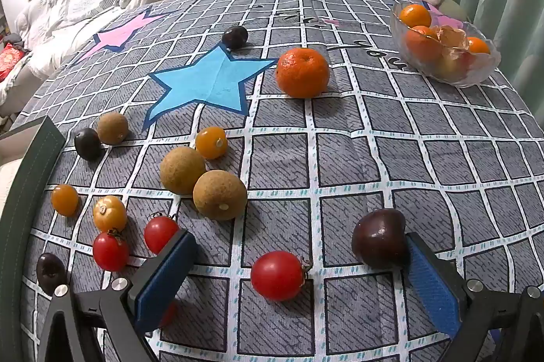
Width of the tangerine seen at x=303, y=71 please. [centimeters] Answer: about 3.8cm
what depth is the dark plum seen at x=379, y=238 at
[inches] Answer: about 3.8in
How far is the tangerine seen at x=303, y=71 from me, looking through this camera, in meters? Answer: about 0.154m
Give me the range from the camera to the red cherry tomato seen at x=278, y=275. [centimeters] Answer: about 8.8cm
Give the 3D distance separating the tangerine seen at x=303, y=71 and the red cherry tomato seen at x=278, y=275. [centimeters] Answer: about 12.5cm
